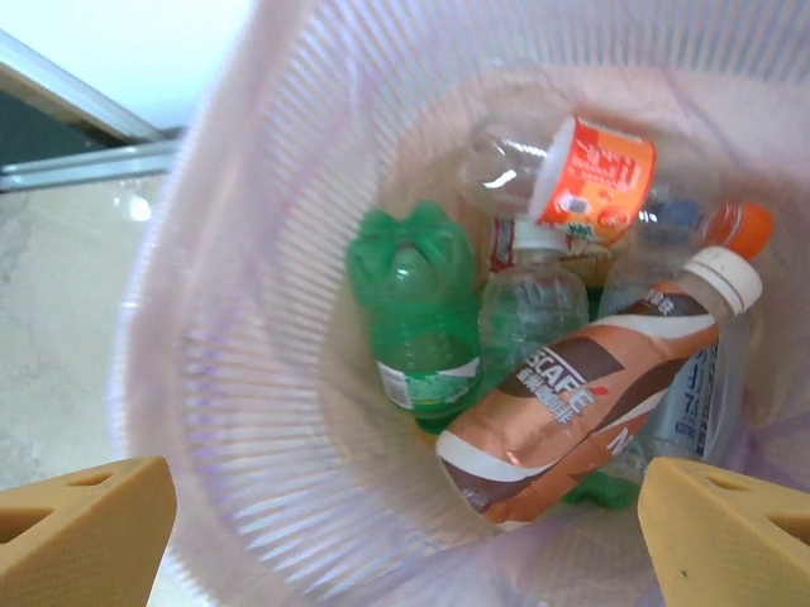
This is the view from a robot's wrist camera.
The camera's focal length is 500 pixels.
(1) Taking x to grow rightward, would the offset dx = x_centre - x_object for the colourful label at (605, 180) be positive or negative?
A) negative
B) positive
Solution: A
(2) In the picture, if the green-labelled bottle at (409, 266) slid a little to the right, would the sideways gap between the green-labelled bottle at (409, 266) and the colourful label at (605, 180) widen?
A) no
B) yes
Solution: A
